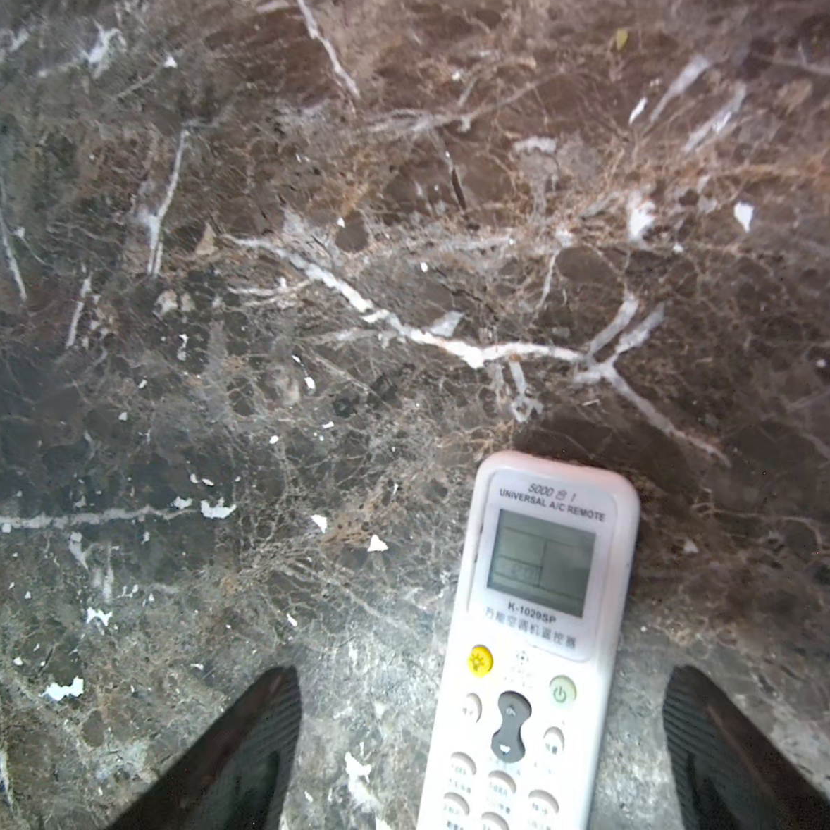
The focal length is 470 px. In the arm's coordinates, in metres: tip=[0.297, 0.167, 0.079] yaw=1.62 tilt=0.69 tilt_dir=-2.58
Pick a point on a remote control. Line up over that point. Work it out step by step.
Remote control: at (546, 564)
Going straight down, the gripper lands at: (536, 625)
Error right in the image ≈ 0.004 m
Error up in the image ≈ 0.017 m
Image right, in the arm's axes = (cos(yaw), sin(yaw)) = (cos(1.62), sin(1.62)) = (-0.049, 0.999)
Image up, in the arm's axes = (-sin(yaw), cos(yaw)) = (-0.999, -0.049)
Move = error right * image right + error up * image up = 0.004 * (-0.049, 0.999) + 0.017 * (-0.999, -0.049) = (-0.017, 0.003) m
Target = tip + move = (0.297, 0.167) + (-0.017, 0.003) = (0.280, 0.170) m
Length of the move = sqrt((-0.017)^2 + 0.003^2) = 0.017 m
Lined up already (within 0.02 m)? 0.017 < 0.02, so yes
